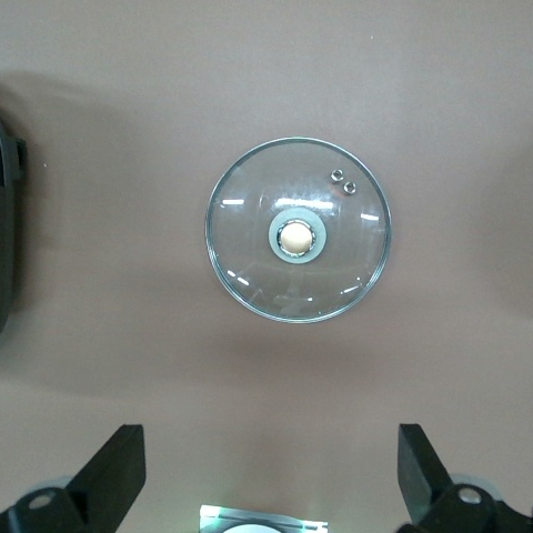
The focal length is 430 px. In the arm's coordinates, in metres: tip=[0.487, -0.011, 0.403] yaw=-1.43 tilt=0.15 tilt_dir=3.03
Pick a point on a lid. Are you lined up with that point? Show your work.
Lid: pixel (298, 230)
Where the gripper would land: (303, 250)
Error right in the picture ≈ -0.006 m
Error up in the picture ≈ 0.025 m
Picture right, in the arm's axes = (cos(yaw), sin(yaw)) = (cos(-1.43), sin(-1.43)) = (0.140, -0.990)
Picture up, in the arm's axes = (-sin(yaw), cos(yaw)) = (0.990, 0.140)
Move = error right × picture right + error up × picture up = -0.006 × (0.140, -0.990) + 0.025 × (0.990, 0.140) = (0.024, 0.009) m
Goal = tip + move = (0.487, -0.011) + (0.024, 0.009) = (0.511, -0.002) m
Length of the move = √(0.024² + 0.009²) = 0.026 m
Lined up (within 0.02 m)? 0.026 ≥ 0.02, so no
